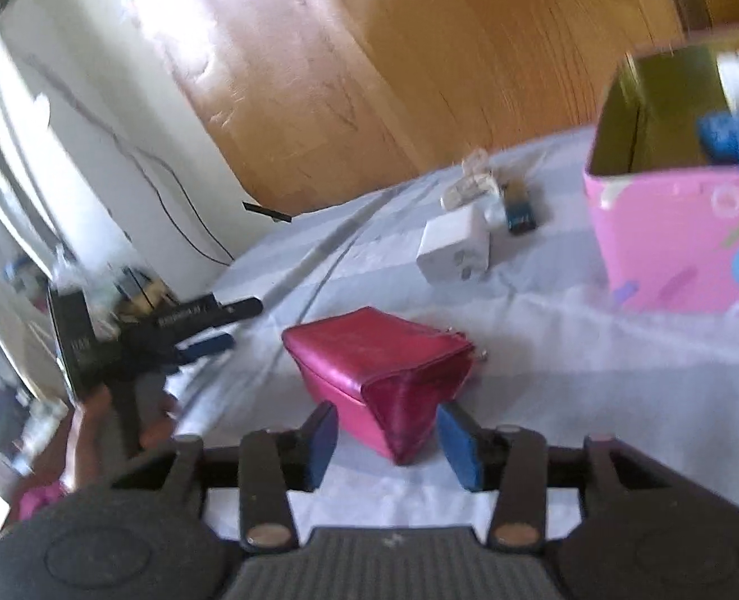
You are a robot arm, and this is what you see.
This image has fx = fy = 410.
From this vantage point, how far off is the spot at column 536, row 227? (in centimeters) 28.2 centimeters.
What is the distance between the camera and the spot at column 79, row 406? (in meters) 0.243 meters.
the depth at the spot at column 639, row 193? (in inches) 5.3 inches.
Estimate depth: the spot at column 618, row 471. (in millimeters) 71 millimeters.
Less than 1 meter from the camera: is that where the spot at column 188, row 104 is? Yes.
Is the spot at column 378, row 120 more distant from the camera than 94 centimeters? No.
